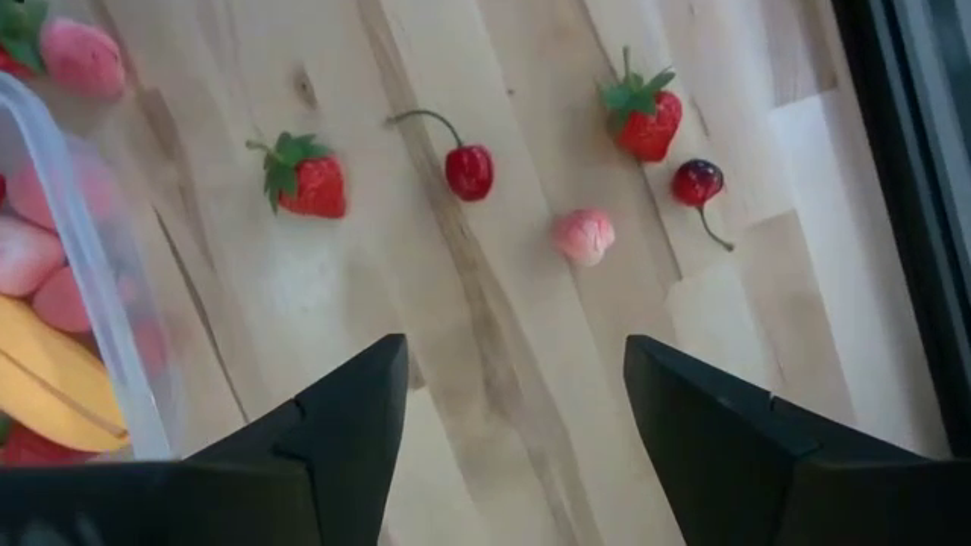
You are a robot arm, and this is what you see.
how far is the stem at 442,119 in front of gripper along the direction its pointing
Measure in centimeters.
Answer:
15.1 centimeters
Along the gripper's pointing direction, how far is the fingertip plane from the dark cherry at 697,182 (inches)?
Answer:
5.8 inches
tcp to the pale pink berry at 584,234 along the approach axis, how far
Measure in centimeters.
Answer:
12.6 centimeters
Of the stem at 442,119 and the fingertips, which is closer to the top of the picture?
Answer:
the stem at 442,119
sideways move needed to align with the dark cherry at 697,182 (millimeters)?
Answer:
right 94 millimeters
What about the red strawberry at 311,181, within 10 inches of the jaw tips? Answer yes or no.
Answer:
yes
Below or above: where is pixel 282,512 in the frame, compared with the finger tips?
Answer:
below
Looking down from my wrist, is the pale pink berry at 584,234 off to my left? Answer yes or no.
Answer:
no
